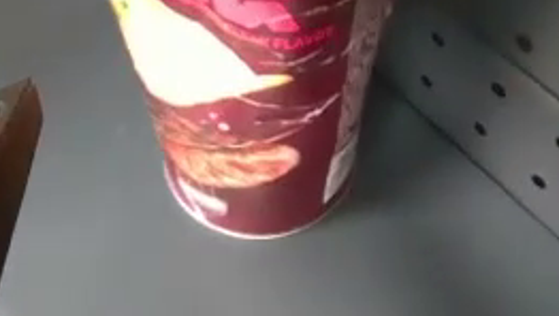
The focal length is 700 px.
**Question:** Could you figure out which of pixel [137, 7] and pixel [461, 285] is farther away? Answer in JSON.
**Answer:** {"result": "pixel [461, 285]"}

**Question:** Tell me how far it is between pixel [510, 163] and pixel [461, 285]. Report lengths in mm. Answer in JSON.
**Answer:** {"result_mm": 43}

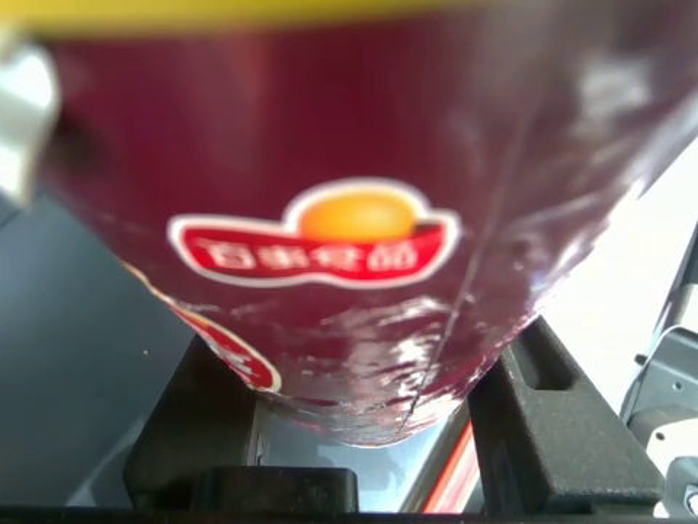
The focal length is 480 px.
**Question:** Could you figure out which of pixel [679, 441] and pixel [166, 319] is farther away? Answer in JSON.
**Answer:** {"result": "pixel [679, 441]"}

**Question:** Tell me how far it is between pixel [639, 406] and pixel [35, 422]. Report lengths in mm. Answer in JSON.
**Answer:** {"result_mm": 408}

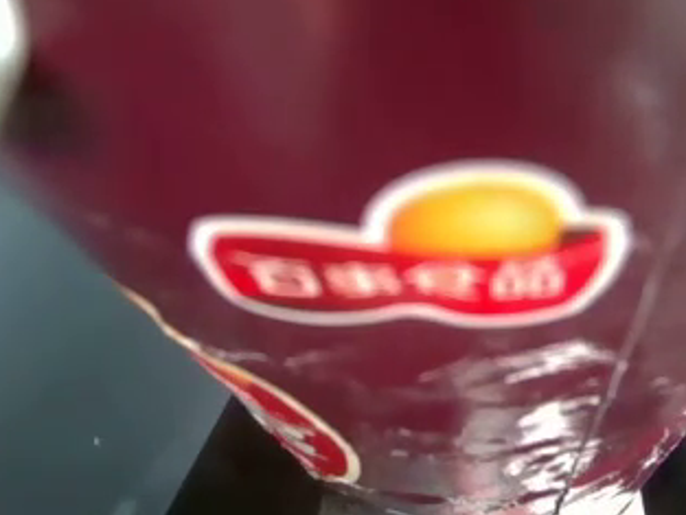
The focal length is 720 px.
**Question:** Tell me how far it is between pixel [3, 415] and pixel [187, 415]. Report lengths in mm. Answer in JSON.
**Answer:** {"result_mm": 61}

